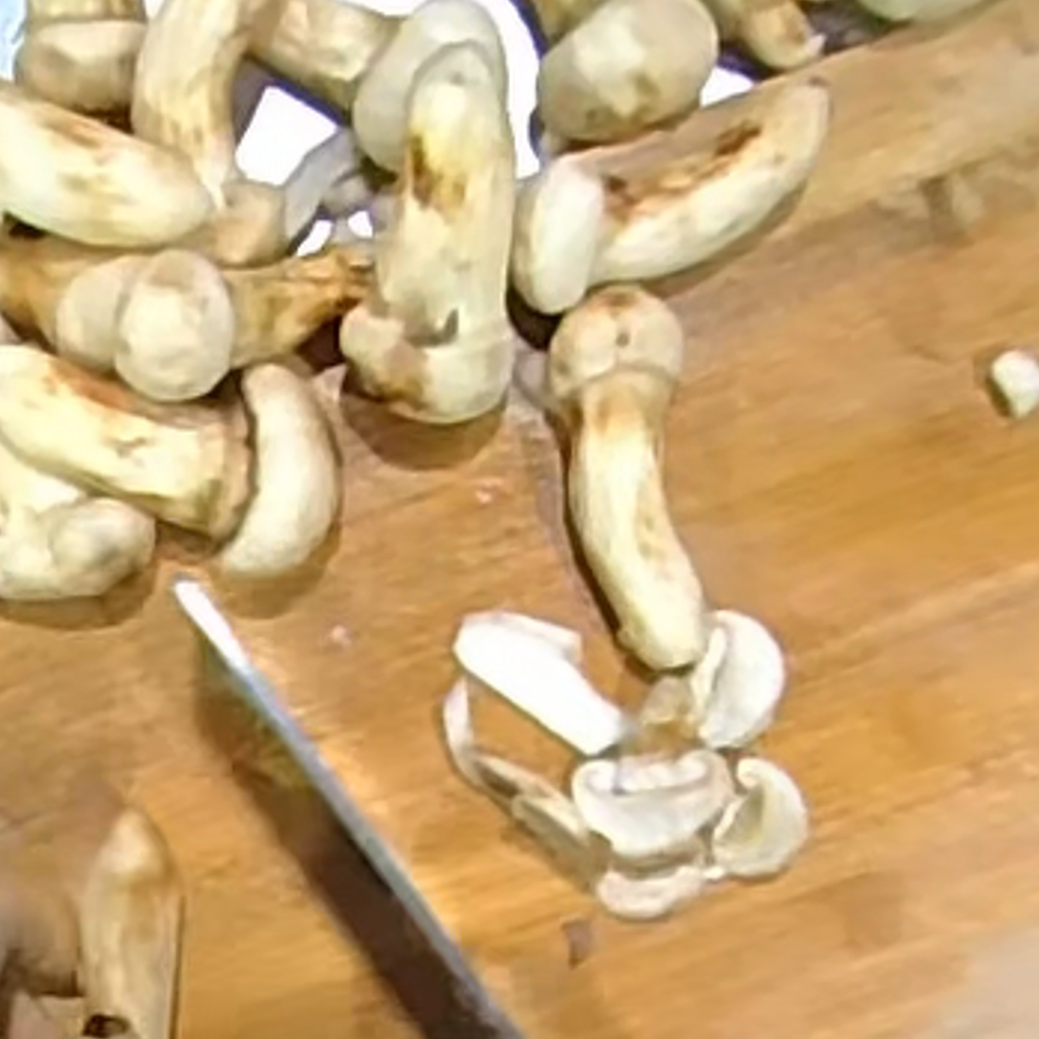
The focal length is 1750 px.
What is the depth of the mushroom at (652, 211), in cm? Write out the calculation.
Edge pixels: (513, 250), (827, 137)
Real span ≈ 8.3 cm
Span in pixels = √((827 - 513)² + (250 - 137)²) = 334 px
Depth = focal length · real span / span in pixels = 1750 · 8.3 / 334 = 43.5 cm
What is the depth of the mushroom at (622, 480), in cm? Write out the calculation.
Edge pixels: (613, 287), (646, 669)
Real span ≈ 9.6 cm
Span in pixels = √((646 - 613)² + (669 - 287)²) = 383 px
Depth = focal length · real span / span in pixels = 1750 · 9.6 / 383 = 43.9 cm
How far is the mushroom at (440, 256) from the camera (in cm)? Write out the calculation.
Edge pixels: (442, 48), (437, 426)
Real span ≈ 9.4 cm
Span in pixels = √((442 - 437)² + (426 - 48)²) = 378 px
Depth = focal length · real span / span in pixels = 1750 · 9.4 / 378 = 43.5 cm
